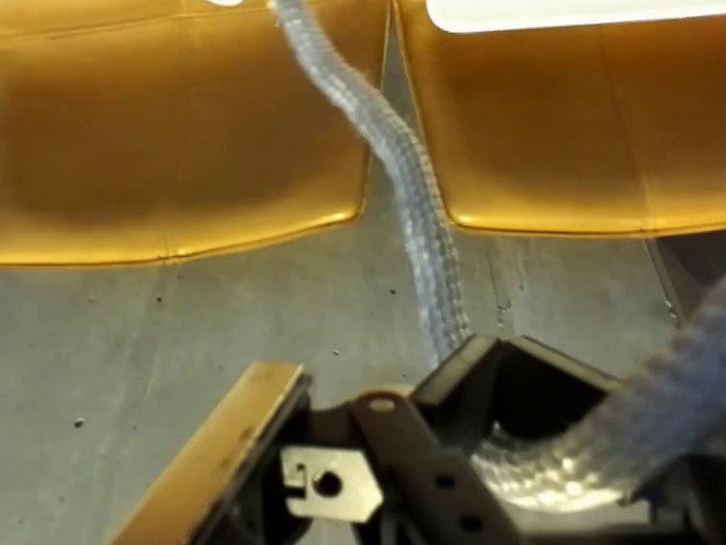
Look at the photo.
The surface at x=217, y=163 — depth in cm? About 63.4 cm
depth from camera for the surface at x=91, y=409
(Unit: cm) About 64.8 cm
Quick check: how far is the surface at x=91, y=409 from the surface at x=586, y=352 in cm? About 45.0 cm
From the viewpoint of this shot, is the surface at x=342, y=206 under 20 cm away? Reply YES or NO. NO
